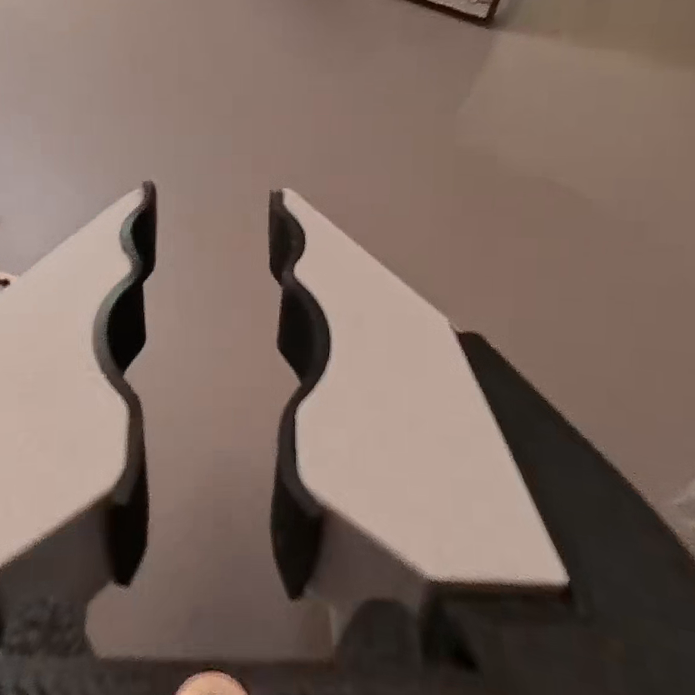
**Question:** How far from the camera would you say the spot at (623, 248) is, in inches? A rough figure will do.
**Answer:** 9 in

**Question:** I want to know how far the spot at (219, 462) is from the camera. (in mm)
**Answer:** 192 mm

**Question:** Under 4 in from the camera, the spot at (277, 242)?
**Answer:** nope

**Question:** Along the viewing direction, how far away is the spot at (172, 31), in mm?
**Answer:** 284 mm

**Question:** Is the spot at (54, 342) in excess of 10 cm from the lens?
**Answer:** nope

